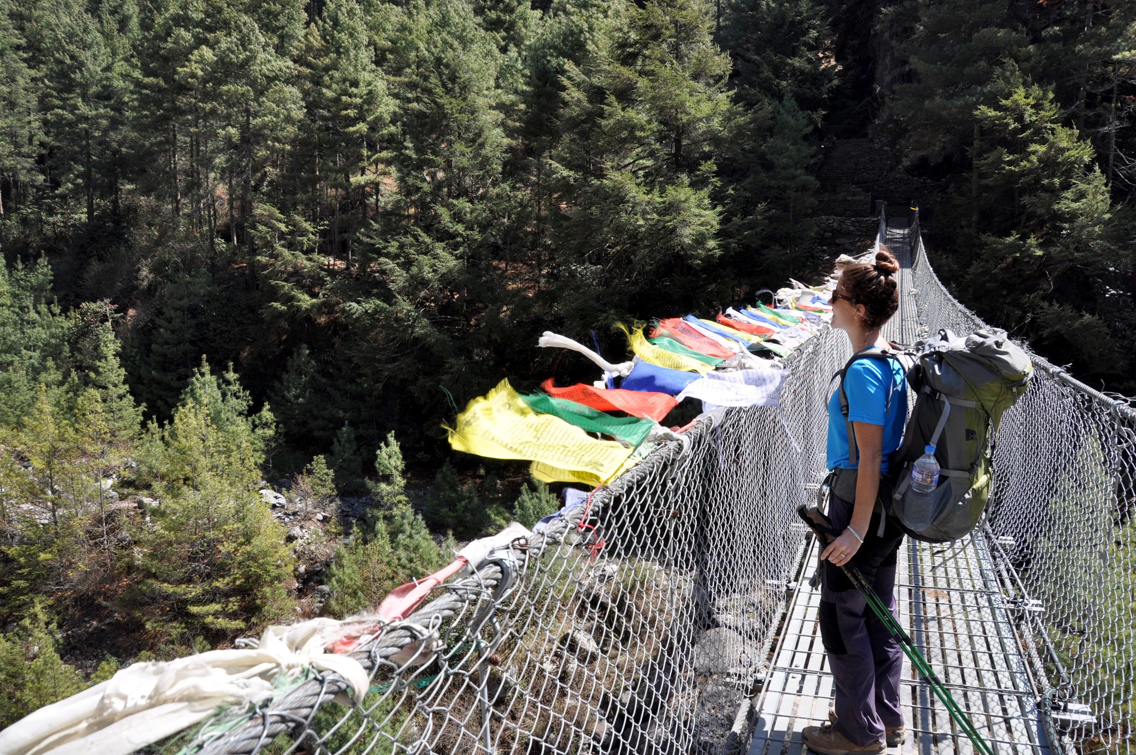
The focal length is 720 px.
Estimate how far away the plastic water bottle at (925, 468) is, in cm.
187.2
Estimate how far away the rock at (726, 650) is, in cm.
264.5
